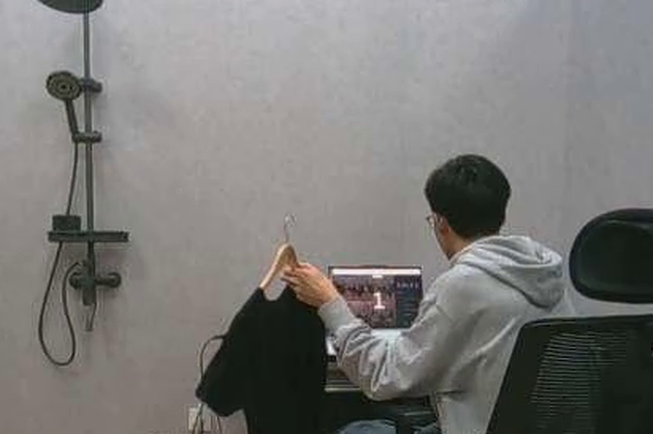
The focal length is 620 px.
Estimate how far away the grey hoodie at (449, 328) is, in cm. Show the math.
True size ≈ 48.6 cm
Edge pixels: (389, 398), (528, 237)
Size in pixels = √((528 − 389)² + (398 − 237)²) = 213 px
Distance = focal length × true size / size in pixels = 620 × 48.6 / 213 = 141.5 cm
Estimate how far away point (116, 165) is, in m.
2.373
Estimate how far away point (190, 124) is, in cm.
236.7
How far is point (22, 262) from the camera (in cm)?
239.4
